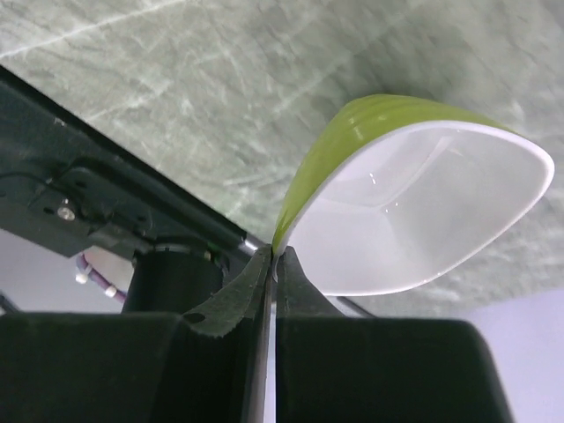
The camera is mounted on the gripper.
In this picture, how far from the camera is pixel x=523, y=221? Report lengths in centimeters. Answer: 23.8 centimeters
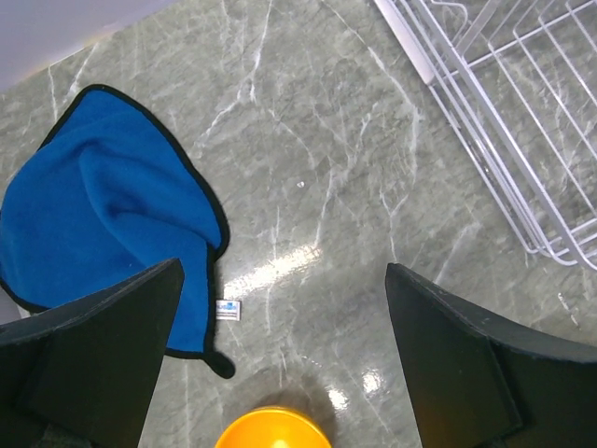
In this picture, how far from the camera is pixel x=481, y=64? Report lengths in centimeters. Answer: 39.4 centimeters
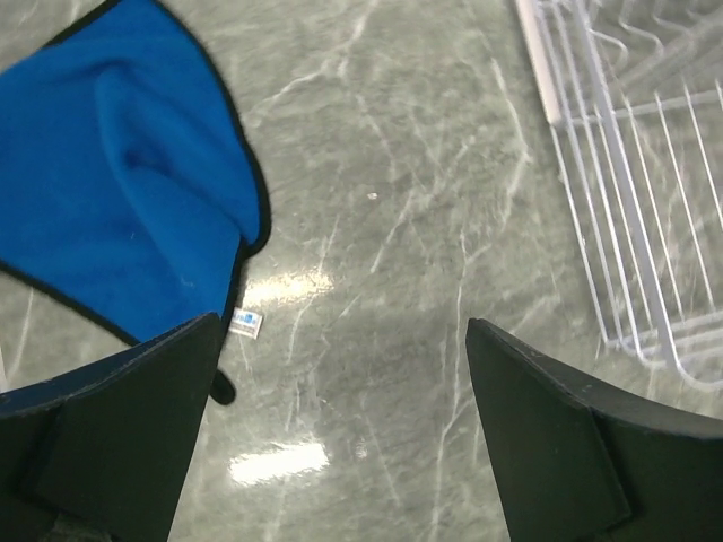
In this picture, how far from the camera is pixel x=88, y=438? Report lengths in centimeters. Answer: 7.8 centimeters
